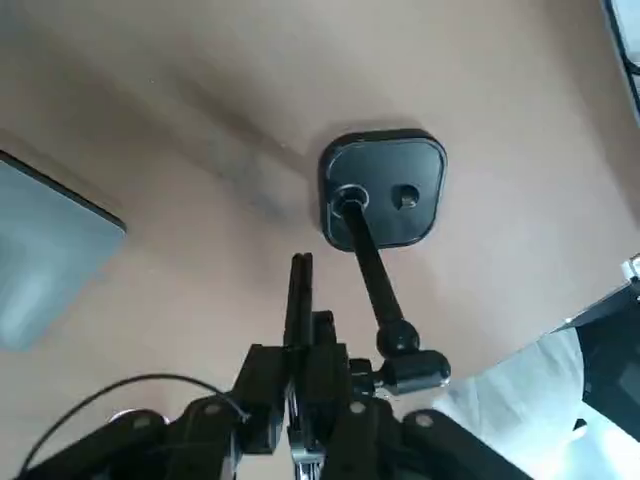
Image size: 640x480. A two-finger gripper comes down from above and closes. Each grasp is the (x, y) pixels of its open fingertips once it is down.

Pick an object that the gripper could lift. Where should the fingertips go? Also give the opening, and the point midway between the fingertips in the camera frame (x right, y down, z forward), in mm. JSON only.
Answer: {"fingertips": [[336, 350], [451, 336]], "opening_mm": 72, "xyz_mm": [44, 60, 233]}

